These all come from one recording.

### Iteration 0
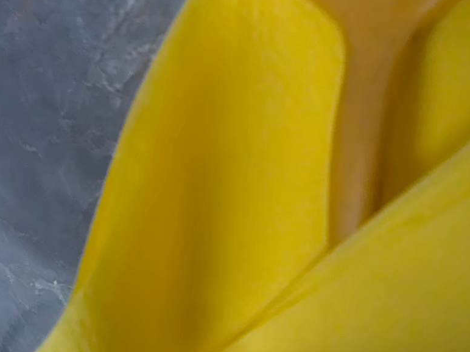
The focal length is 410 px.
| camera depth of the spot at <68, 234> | 142 mm |
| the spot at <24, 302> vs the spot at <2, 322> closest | the spot at <24, 302> |
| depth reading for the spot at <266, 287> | 80 mm |
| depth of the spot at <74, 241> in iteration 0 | 140 mm |

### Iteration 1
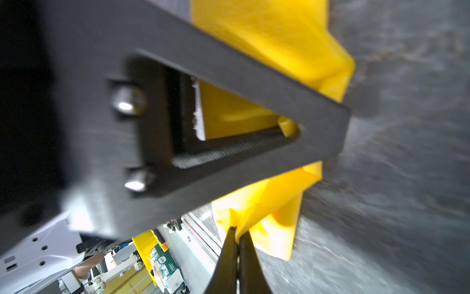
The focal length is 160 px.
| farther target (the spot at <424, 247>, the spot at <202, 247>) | the spot at <202, 247> |
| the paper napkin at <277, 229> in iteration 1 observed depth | 104 mm |
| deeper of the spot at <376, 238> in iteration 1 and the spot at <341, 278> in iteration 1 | the spot at <341, 278> in iteration 1 |
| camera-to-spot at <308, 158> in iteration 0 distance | 69 mm |
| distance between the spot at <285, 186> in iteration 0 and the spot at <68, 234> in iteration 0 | 98 mm |
